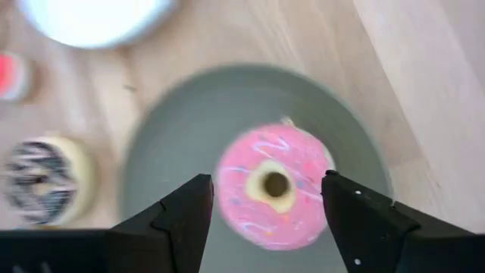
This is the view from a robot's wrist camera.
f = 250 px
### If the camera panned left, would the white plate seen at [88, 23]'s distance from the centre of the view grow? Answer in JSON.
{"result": "no"}

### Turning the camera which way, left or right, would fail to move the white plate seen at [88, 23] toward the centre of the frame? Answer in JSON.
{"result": "right"}

